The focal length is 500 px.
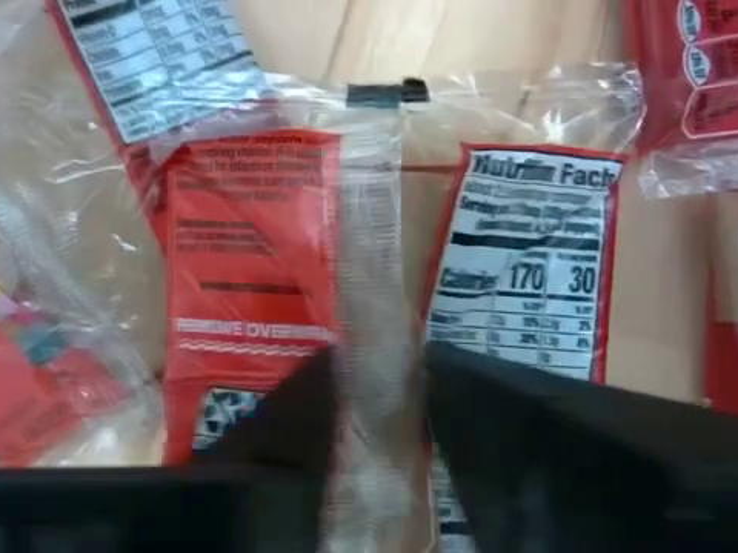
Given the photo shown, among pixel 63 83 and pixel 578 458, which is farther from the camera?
pixel 63 83

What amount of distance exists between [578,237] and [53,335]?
11.6cm

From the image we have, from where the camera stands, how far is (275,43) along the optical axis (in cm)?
11.8

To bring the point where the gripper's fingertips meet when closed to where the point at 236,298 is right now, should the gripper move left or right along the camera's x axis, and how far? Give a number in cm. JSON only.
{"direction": "left", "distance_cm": 2.9}

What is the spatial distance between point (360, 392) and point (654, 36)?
0.321ft

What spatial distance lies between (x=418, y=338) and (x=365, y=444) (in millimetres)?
25

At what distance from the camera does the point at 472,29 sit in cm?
11.6

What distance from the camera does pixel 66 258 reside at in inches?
4.32

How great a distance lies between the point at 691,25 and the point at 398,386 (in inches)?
3.83

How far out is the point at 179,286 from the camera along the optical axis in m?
0.100

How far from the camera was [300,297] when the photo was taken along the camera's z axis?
0.101 m

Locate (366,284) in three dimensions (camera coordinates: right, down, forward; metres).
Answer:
(-0.001, 0.002, 0.104)

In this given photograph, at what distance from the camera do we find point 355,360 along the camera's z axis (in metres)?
0.104

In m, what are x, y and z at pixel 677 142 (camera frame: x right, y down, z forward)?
(0.065, -0.028, 0.109)

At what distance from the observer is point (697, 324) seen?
0.367ft

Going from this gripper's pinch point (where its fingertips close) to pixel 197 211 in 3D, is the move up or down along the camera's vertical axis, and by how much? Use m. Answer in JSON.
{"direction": "up", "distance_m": 0.034}

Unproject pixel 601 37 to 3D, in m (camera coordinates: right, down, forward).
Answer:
(0.051, -0.053, 0.113)

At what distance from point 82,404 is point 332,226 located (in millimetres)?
69

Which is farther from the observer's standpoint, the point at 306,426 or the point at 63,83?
the point at 63,83

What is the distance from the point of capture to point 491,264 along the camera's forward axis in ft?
0.343

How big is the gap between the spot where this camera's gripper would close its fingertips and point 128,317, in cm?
5.8

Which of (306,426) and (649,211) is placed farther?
(649,211)

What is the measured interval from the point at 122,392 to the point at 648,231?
121 mm

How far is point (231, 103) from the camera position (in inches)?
4.22

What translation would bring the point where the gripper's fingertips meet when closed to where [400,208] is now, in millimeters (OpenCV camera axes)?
(5, -35, 0)
